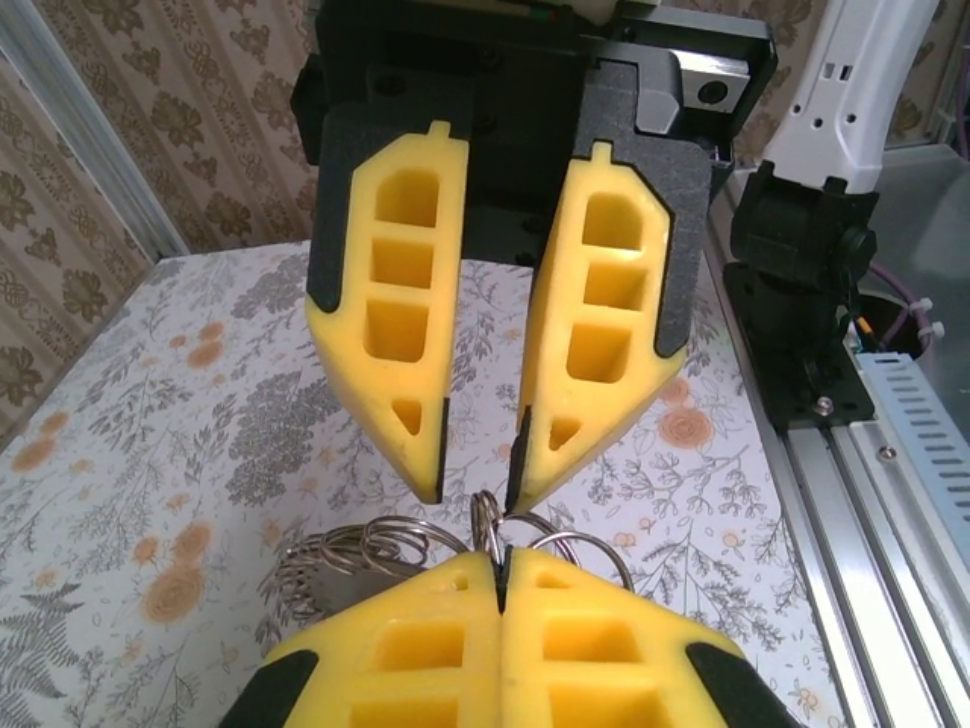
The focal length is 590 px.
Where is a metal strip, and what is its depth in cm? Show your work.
Position in the image: (32, 49)
Edges: (68, 145), (107, 119)
Span in the image = √((107 − 68)² + (145 − 119)²) = 47 px
Real span ≈ 5.8 cm
Distance from the camera = focal length × real span / span in the image = 590 × 5.8 / 47 = 72.8 cm
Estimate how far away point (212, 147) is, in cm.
76.0
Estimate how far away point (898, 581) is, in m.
0.34
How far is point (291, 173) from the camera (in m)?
0.78
